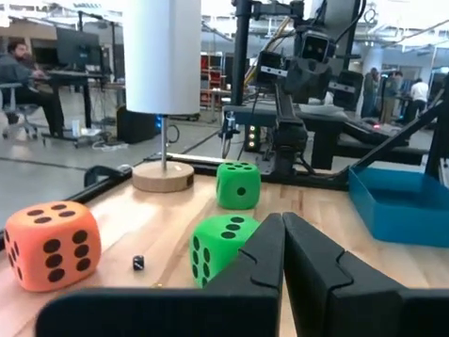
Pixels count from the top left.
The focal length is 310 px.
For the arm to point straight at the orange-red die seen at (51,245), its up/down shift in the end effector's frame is 5 inches down.
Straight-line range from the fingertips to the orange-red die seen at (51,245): 13 inches.
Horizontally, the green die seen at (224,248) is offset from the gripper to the left.
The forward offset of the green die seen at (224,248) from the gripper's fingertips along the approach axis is 7 inches.
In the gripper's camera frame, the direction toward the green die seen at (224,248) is down.
